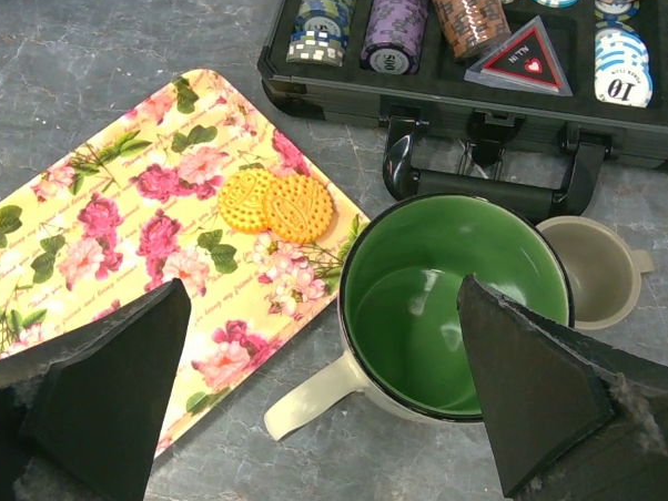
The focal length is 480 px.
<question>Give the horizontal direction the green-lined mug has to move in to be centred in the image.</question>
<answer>left</answer>
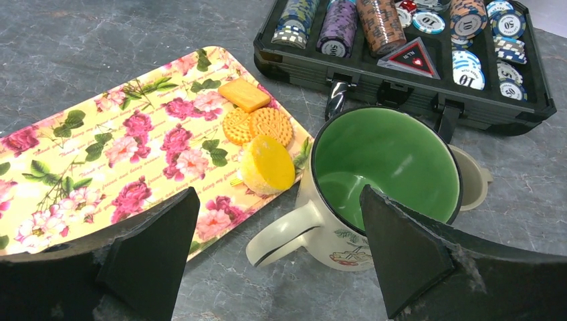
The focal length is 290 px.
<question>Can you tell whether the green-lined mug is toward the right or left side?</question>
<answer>right</answer>
